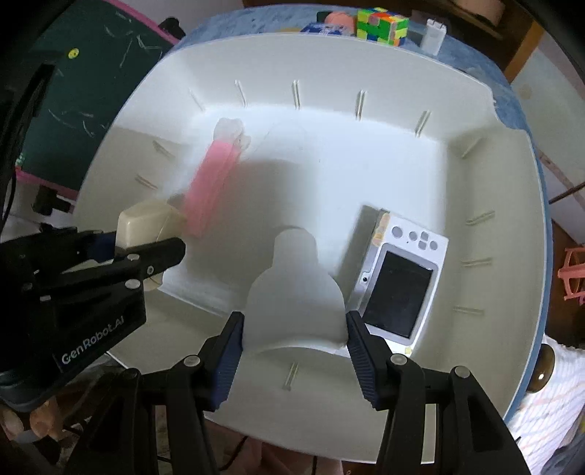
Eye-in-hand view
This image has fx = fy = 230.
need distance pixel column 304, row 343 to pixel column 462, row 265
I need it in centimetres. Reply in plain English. 14.1 cm
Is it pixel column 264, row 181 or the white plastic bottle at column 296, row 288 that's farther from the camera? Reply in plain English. Pixel column 264, row 181 is more distant.
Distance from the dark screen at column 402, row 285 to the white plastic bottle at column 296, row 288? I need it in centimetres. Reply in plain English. Estimated: 6.7 cm.
